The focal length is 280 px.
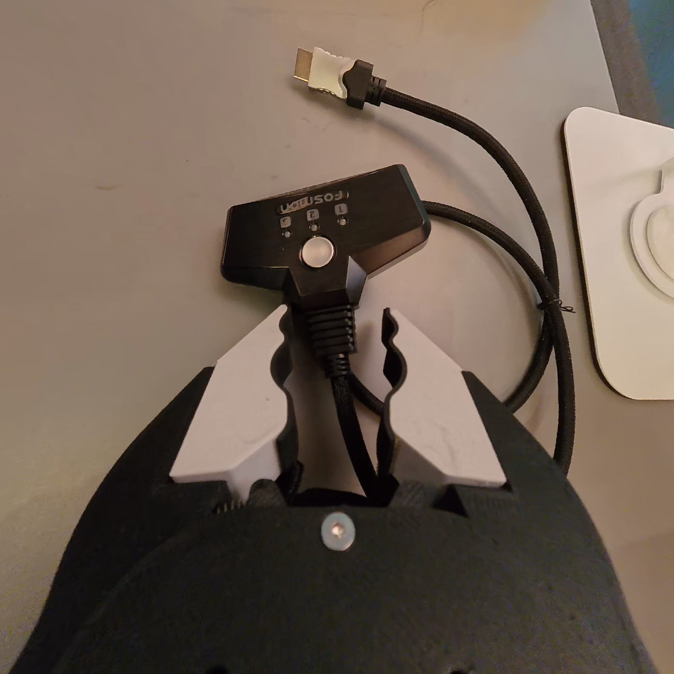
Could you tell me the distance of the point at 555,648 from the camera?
0.125 feet

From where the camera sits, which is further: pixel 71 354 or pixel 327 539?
pixel 71 354

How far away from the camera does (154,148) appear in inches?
6.12

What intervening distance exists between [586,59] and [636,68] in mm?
57

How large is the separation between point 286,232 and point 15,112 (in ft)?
0.503

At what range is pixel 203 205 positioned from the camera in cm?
15.6

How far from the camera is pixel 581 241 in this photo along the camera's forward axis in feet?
0.660

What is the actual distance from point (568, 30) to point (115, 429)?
44.5 cm

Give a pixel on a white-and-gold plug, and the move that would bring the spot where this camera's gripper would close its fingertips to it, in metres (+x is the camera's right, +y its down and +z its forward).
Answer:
(324, 78), offset (-0.008, -0.144, 0.021)

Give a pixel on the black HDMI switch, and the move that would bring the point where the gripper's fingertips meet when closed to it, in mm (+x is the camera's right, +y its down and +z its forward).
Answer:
(321, 237), offset (-8, -31, -21)

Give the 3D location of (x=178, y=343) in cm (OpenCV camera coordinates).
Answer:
(-8.0, 0.3, 14.3)

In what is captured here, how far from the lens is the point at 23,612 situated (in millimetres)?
114

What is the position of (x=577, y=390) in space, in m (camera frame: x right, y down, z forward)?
(0.158, 0.035, 0.185)

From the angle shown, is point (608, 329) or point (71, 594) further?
point (608, 329)

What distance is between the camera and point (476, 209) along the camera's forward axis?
19.3 centimetres

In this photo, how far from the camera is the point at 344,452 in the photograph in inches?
5.91

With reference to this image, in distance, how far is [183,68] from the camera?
0.545 ft

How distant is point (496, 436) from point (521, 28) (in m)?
0.338

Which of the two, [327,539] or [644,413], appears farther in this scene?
[644,413]
